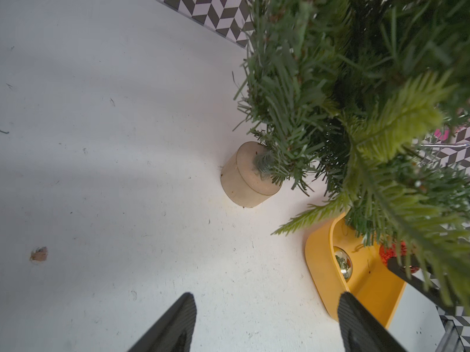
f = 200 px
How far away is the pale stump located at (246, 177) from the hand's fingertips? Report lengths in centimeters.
Roughly 17.4 cm.
